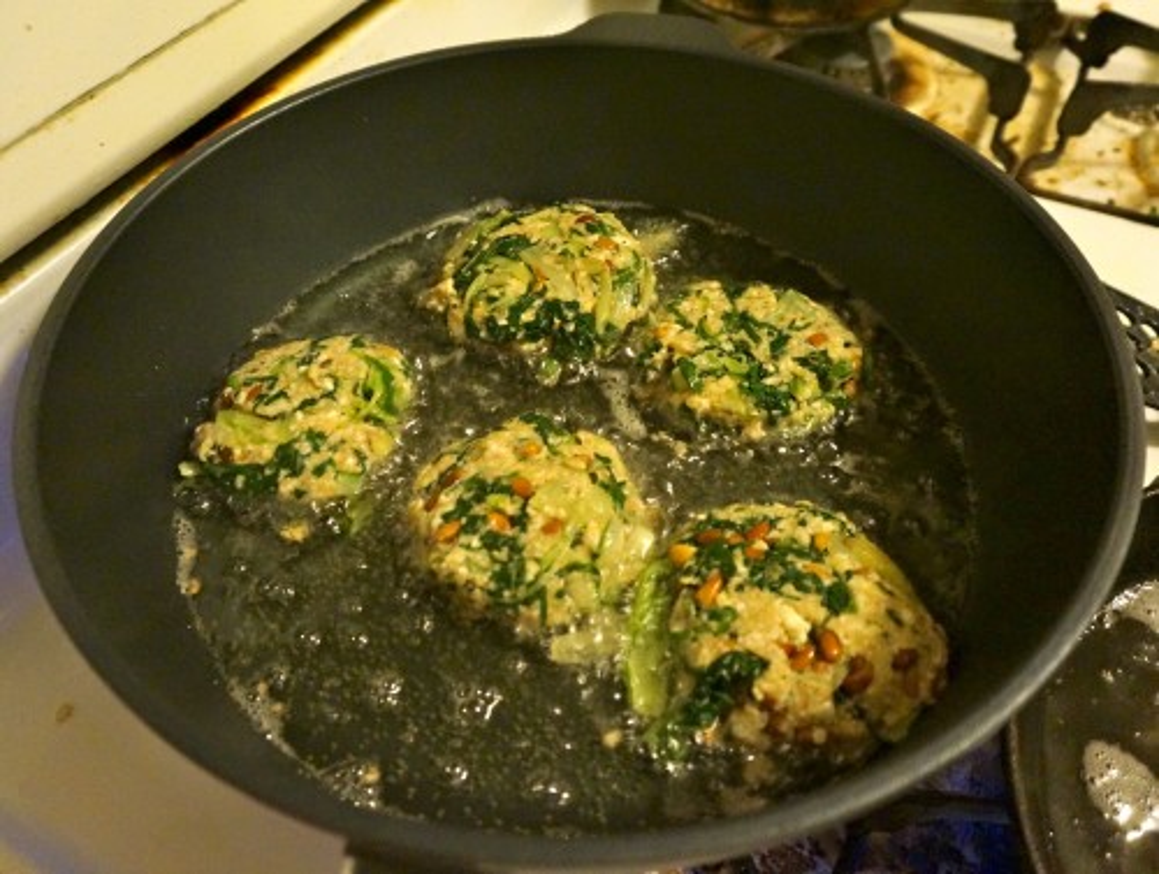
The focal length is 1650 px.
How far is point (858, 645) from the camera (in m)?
0.41
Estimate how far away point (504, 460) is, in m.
0.45
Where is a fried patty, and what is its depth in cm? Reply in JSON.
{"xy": [536, 529], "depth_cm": 43.7}
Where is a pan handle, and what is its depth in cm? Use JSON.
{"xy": [654, 33], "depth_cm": 51.3}
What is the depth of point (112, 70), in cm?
43.3
